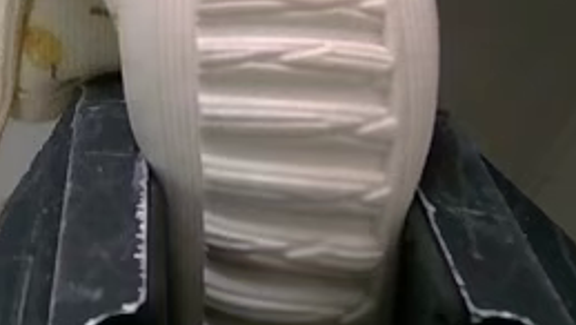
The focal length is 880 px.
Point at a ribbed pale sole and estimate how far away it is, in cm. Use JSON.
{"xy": [276, 25], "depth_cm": 6.5}
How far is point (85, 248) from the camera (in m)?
0.062
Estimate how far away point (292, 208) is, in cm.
6.5
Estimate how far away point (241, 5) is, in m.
0.065
